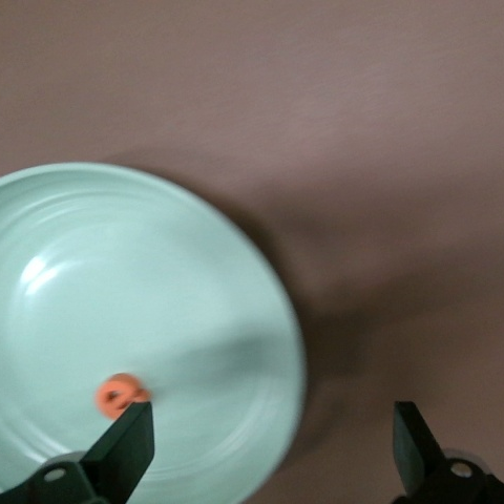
Along the approach direction, how far is the green plate at <87, 303> past the fingertips?
Answer: Close to 0.051 m.
Is the green plate at <87, 303> right of the gripper or left of it?
Answer: The green plate at <87, 303>? left.
